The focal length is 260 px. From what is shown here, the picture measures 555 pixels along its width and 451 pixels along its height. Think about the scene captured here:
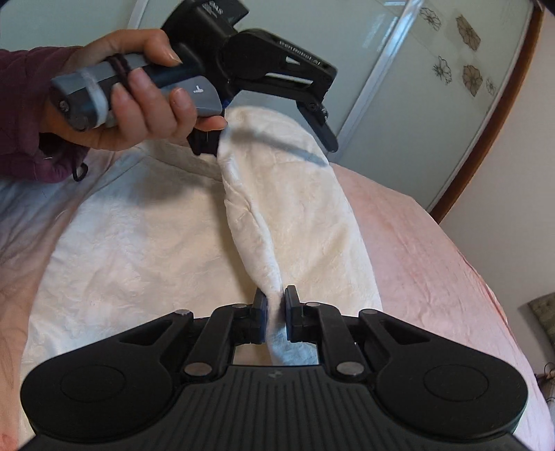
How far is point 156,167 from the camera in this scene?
0.881ft

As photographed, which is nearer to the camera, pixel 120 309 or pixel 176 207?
pixel 120 309

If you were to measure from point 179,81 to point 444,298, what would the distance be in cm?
45.7

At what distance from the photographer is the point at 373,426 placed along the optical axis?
0.039 meters

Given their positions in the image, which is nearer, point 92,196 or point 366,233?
point 92,196

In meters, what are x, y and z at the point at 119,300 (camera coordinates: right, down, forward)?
(-0.107, 0.046, 0.150)

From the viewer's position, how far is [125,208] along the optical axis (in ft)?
0.659

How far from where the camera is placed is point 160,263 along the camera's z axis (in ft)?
0.620

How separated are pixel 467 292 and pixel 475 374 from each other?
491 mm

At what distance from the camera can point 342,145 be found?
93.6 cm

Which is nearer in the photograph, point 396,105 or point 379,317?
point 379,317

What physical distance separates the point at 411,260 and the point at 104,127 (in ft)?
1.451

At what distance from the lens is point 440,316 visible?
1.016 feet

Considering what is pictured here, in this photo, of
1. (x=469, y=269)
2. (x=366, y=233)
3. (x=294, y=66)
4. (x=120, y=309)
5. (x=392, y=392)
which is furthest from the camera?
(x=469, y=269)

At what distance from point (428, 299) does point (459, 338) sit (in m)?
0.084

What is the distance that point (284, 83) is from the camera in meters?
0.184

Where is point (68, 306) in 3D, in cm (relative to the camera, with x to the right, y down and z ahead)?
(-13.4, 4.7, 12.2)

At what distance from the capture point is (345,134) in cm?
90.3

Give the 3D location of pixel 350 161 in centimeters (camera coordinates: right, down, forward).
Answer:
(31.5, -29.9, 101.9)

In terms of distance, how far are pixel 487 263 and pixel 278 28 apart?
4.783 feet

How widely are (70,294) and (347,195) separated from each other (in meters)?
0.434

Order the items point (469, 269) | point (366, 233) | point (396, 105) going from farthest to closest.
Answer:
point (396, 105) > point (469, 269) > point (366, 233)

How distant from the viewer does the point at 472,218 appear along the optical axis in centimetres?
117.1
